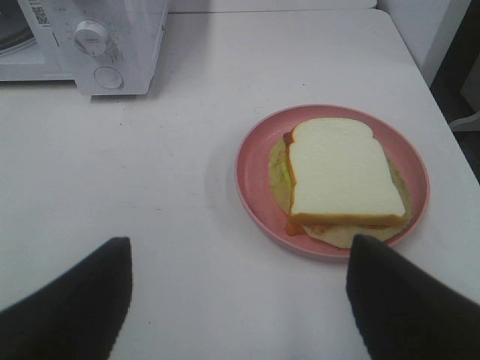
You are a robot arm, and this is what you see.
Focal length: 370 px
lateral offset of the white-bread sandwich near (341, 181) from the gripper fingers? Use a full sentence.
Taken left-right from the claw, the white-bread sandwich near (341, 181) is located 10.4 centimeters right.
